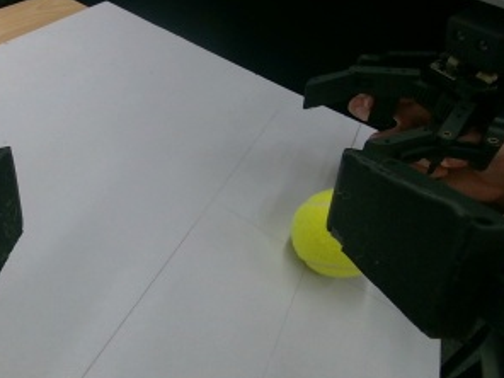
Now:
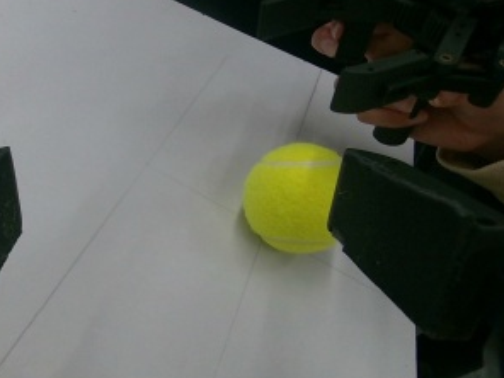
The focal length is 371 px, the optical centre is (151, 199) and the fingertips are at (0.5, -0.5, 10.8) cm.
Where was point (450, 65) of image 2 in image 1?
[449, 139]
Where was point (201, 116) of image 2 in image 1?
[256, 162]
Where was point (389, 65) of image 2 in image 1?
[402, 138]
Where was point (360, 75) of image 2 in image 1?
[379, 145]
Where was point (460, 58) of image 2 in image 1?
[458, 134]
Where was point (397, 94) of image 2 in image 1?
[411, 158]
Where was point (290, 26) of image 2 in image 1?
[329, 99]
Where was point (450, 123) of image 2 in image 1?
[470, 176]
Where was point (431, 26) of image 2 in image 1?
[442, 105]
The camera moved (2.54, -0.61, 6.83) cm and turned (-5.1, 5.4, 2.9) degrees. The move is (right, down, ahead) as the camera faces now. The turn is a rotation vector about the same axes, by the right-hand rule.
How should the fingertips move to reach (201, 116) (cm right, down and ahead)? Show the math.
Match in image 1: (256, 162)
Lens distortion: small
Without the rotation = (256, 162) rotated by (5.1, -5.4, -2.9) degrees = (217, 125)
Shift in x = 217 - 201 = 16 px
Pixels from centre = 217 - 151 = 66 px
Depth = (focal length * move right - pixels from centre * move ahead) / shift = (371 * 2.54 - 66 * 6.83) / 16 = (942.34 - 450.78) / 16 = 491.56 / 16 = 30.7 cm
Right of the camera = (x - centre x) * depth / focal length = (201 - 151) * 30.7 / 371 = 4.1 cm
Down from the camera = (y - centre y) * depth / focal length = (116 - 199) * 30.7 / 371 = -6.9 cm
Offset = (right, down, depth) - fingertips = (4.1, -6.9, 30.7) - (0.5, -0.5, 10.8) = (3.6, -6.4, 19.9) cm
Between the fingers? no
